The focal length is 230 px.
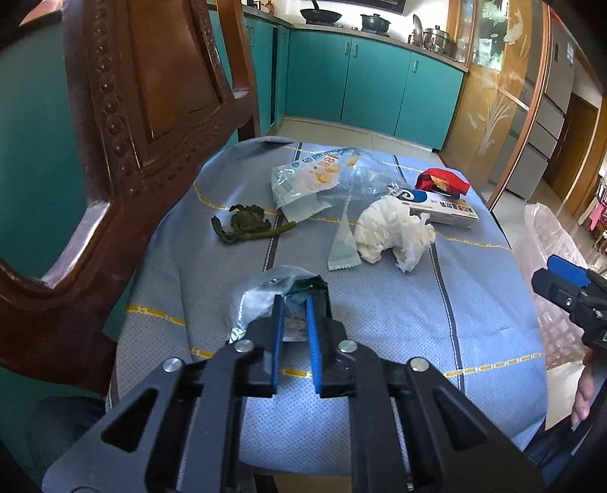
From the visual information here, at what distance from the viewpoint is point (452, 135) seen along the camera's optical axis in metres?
1.33

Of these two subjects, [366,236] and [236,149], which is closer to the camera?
[366,236]

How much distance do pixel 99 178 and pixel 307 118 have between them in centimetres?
177.7

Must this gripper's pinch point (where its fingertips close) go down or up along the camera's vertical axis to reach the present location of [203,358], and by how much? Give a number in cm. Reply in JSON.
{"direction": "down", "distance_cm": 4.5}

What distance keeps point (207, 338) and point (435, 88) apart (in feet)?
6.19

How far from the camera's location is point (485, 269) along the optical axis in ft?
0.66

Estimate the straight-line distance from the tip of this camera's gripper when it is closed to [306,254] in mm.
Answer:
86

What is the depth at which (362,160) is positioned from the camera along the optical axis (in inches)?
9.33

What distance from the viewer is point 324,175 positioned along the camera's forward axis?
0.775 feet

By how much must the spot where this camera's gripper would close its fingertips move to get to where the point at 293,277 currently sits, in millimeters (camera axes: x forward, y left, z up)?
(2, 0, 15)

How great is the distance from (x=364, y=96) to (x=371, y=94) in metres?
0.06

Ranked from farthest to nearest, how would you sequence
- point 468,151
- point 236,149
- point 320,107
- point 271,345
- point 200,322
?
point 320,107
point 468,151
point 236,149
point 200,322
point 271,345

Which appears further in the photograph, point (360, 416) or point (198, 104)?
point (198, 104)

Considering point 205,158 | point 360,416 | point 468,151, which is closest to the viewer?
point 360,416

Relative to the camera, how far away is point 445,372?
0.433ft

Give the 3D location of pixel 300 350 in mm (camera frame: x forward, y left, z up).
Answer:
(151, -4, -74)

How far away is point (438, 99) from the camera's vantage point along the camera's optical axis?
3.978ft

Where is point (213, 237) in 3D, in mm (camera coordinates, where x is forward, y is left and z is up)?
(219, 79, 6)

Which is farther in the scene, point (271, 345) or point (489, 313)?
point (489, 313)

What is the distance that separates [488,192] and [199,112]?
1357 mm

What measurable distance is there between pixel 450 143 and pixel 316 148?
1632 mm

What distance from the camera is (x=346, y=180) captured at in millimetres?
227

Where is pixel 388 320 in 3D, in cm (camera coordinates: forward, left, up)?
(16.7, -7.5, -6.1)

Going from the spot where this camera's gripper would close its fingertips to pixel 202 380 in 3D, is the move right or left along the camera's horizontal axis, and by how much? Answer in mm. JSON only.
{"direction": "left", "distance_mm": 29}

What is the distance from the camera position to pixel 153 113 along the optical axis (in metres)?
0.12

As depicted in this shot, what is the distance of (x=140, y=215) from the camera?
122mm

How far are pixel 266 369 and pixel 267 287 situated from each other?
0.202ft
